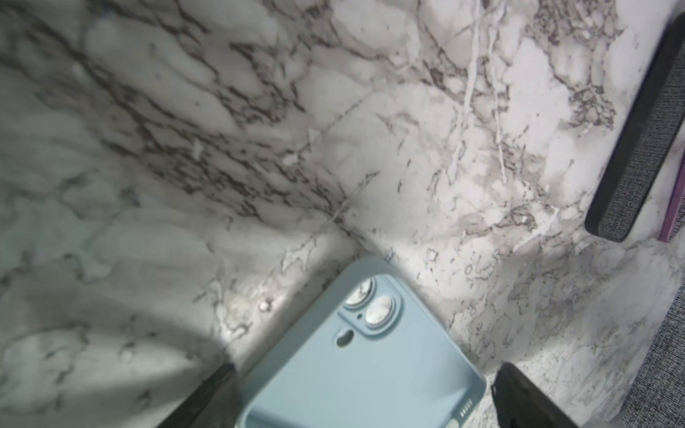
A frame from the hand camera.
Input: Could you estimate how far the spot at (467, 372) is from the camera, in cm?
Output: About 17.7 cm from the camera.
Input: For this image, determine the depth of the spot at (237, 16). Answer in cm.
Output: It's 7.4 cm away.
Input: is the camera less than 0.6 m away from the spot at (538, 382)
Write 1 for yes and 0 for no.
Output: 1
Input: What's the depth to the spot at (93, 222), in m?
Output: The spot at (93, 222) sits about 0.073 m away.
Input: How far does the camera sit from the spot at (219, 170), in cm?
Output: Close to 8.2 cm.
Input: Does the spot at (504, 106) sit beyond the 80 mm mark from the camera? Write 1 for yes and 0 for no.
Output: 1
